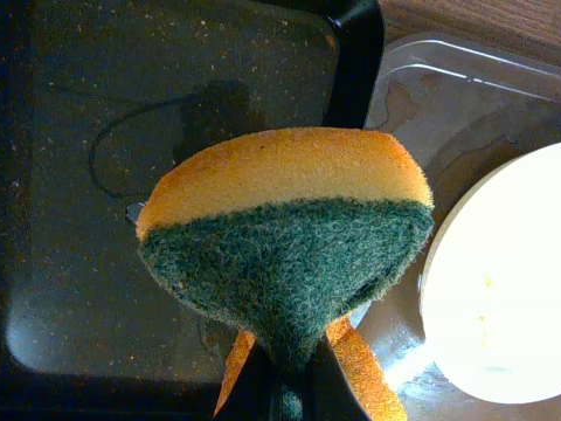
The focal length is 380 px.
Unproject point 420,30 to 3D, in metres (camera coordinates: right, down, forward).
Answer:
(0.078, -0.101, 0.208)

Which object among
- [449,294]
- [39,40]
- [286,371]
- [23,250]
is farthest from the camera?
[449,294]

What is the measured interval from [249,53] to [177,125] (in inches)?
2.11

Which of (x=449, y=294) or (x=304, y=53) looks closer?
(x=304, y=53)

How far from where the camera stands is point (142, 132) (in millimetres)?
201

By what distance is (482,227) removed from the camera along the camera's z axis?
242 millimetres

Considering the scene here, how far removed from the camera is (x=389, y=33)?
0.21 meters

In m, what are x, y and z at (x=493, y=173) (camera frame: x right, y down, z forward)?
(0.133, -0.023, 0.230)

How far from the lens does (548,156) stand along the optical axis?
225mm

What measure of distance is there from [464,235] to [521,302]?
0.08m

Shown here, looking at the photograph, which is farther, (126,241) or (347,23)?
(126,241)

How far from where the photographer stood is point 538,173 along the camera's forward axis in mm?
231

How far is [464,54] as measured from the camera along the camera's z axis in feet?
0.68

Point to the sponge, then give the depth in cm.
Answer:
(289, 235), 7.0 cm

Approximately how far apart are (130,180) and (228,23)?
3.79 inches

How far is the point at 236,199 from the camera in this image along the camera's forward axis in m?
0.07

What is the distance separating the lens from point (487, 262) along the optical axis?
0.25 m

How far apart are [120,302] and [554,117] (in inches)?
11.42
